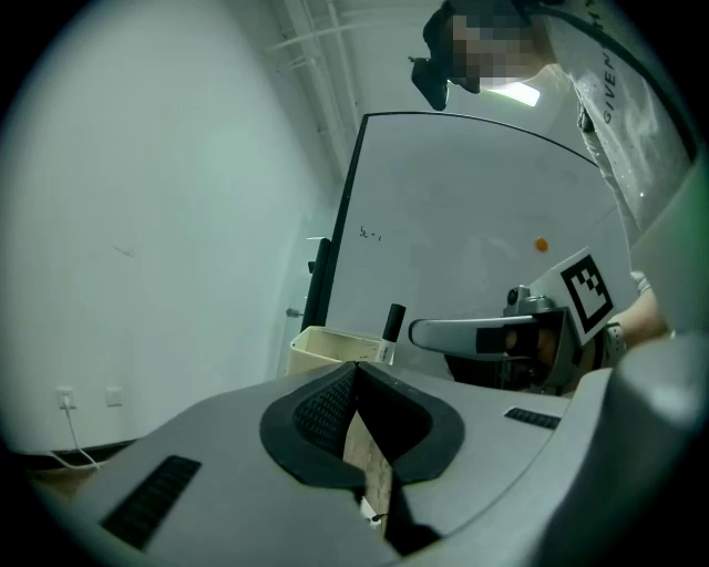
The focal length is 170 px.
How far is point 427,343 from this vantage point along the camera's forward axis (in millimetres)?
133

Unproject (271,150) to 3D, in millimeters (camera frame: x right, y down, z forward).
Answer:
(-901, -1430, 1408)

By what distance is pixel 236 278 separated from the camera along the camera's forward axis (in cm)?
121.4

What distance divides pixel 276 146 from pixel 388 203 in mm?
2007

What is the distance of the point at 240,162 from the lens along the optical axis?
109.4 cm

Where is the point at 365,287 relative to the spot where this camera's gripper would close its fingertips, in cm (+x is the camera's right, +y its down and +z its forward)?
(0.8, -4.5, 17.7)

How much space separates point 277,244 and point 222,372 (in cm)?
132.0

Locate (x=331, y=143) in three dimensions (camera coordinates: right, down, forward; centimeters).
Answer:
(-41.4, -241.3, 238.5)

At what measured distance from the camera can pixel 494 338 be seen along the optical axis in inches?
3.98

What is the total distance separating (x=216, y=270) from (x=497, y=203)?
5.062 ft

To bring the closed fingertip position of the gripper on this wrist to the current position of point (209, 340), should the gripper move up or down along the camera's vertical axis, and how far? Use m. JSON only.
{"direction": "down", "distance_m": 0.374}

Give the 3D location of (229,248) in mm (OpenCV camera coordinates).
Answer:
(-1001, -271, 1134)

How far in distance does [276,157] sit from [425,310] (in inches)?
84.34

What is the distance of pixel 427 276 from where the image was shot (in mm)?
271

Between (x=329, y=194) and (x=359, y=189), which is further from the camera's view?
(x=329, y=194)

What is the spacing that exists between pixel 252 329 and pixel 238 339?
159mm

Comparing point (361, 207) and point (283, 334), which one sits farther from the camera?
point (283, 334)

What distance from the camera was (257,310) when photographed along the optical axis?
1430 mm

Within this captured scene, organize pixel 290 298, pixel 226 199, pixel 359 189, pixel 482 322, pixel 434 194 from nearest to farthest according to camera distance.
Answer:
pixel 482 322
pixel 434 194
pixel 359 189
pixel 226 199
pixel 290 298

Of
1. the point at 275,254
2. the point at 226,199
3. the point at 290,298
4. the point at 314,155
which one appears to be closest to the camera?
the point at 226,199

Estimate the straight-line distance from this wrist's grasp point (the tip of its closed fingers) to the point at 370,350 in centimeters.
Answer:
9.6

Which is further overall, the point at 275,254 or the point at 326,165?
the point at 326,165

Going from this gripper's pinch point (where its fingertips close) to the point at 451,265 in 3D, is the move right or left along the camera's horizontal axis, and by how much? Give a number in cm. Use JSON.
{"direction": "right", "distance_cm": 15.8}

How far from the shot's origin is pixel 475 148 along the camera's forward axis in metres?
0.338

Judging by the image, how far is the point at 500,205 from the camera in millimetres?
279

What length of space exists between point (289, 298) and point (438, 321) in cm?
190.9

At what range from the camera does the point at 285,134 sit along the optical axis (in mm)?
1545
